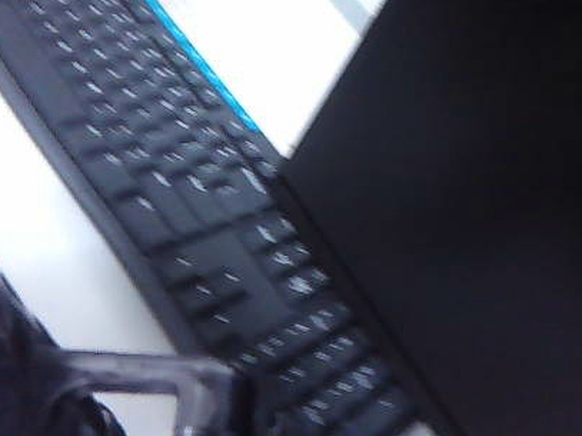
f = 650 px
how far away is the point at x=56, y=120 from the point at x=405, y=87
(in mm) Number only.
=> 222
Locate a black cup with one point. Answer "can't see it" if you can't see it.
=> can't see it
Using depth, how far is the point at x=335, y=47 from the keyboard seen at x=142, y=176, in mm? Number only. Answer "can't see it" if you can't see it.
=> 212
